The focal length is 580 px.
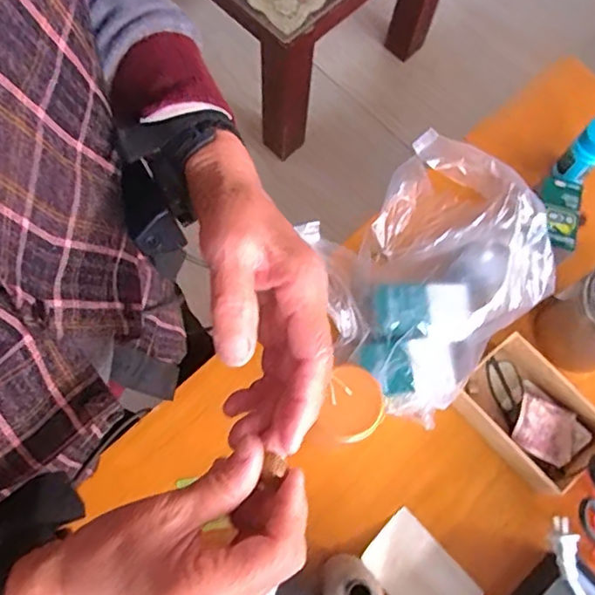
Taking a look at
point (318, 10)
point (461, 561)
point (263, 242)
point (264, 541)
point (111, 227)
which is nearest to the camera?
point (264, 541)

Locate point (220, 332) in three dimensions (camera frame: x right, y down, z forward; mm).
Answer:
(-36, 17, 268)

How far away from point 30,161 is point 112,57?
0.122 m

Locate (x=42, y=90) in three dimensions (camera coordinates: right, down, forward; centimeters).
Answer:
(-11.7, -9.4, 26.5)

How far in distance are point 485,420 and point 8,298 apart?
1.525 ft

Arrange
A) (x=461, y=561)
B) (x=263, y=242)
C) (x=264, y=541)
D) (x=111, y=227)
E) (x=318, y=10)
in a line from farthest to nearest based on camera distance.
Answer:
(x=318, y=10)
(x=461, y=561)
(x=111, y=227)
(x=263, y=242)
(x=264, y=541)

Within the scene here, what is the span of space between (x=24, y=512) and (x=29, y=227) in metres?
0.157

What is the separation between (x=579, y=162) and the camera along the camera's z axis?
0.688 metres

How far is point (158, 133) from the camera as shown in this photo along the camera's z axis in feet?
1.116

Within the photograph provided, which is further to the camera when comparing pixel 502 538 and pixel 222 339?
pixel 502 538

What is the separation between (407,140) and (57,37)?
1515 millimetres

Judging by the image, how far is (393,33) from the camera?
1.784 metres

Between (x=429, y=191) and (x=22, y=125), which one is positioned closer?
(x=22, y=125)

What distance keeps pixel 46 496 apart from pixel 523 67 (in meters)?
1.823

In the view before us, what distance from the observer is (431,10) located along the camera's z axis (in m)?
1.615

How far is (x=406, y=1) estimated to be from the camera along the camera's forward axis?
1637 millimetres

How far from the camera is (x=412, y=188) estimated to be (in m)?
0.621

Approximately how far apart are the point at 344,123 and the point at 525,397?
1.313 m

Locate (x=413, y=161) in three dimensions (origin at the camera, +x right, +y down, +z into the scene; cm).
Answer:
(11.7, -13.5, 59.6)

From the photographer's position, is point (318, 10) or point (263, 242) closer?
point (263, 242)

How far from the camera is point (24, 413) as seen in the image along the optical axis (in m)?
0.312

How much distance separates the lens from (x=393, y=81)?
5.919 feet

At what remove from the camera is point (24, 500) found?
31.1cm
